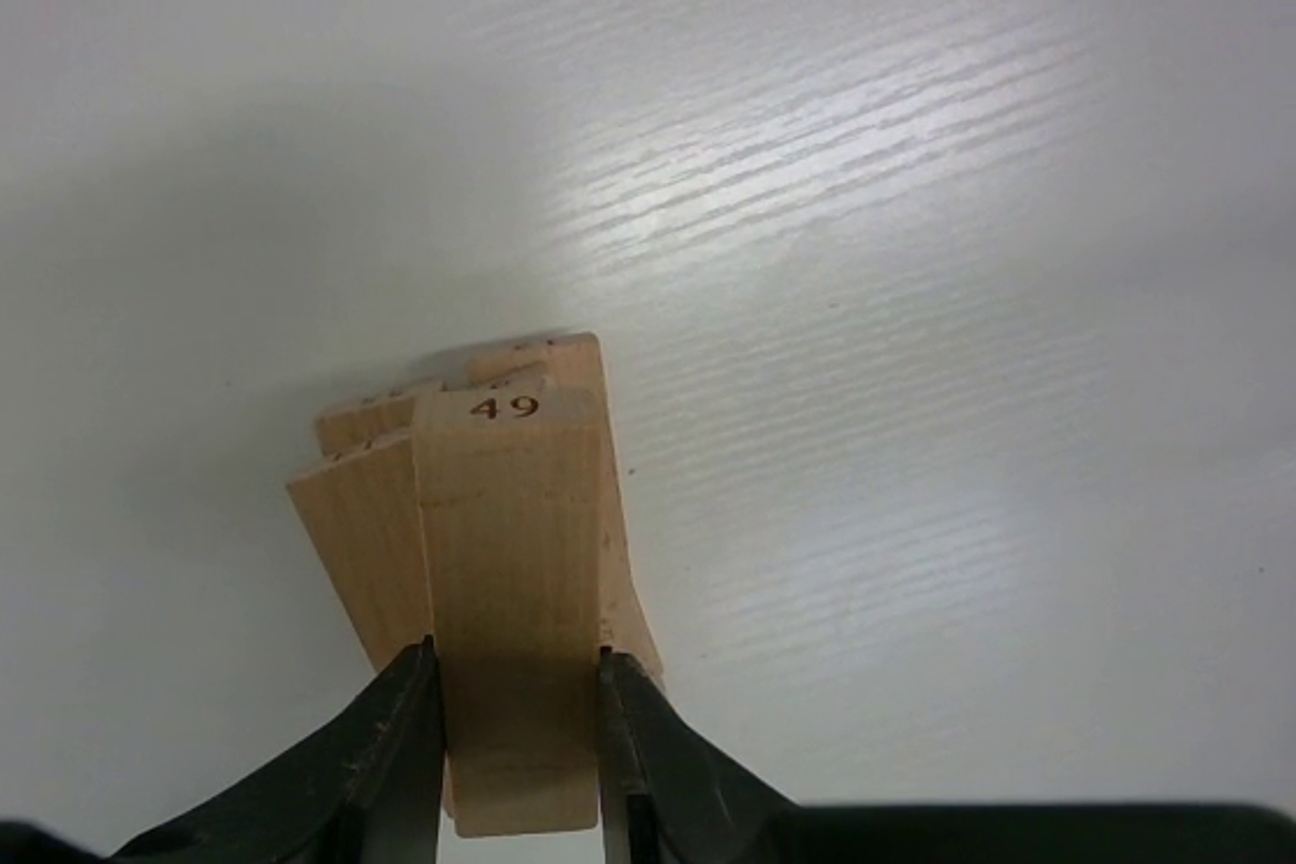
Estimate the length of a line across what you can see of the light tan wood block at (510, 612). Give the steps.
True span ~ 2.3 cm
Edges: (434, 612), (596, 612)
Span in the image = 596 - 434 = 162 px
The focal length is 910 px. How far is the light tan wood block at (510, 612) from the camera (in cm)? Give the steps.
Depth = focal length * true span / span in the image = 910 * 2.3 / 162 = 12.9 cm
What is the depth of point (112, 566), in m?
0.202
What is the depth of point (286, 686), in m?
0.215
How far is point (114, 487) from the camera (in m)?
0.196
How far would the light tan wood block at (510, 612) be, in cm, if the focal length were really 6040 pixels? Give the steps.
Depth = focal length * true span / span in the image = 6040 * 2.3 / 162 = 85.8 cm
